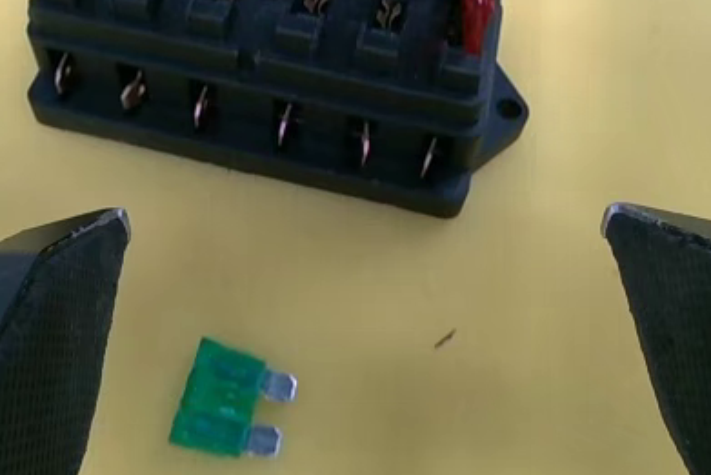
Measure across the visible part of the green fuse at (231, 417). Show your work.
Actual span ≈ 1.7 cm
Endpoints: (219, 456), (252, 356)
Span in the image = √((252 − 219)² + (456 − 356)²) = 105 px
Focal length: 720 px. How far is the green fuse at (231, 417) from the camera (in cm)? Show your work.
Distance = focal length × actual span ÷ span in the image = 720 × 1.7 ÷ 105 = 11.7 cm
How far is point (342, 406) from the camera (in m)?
0.125
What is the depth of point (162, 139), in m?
0.151
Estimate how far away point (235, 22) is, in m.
0.142
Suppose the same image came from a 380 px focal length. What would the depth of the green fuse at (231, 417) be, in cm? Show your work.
Distance = focal length × actual span ÷ span in the image = 380 × 1.7 ÷ 105 = 6.2 cm
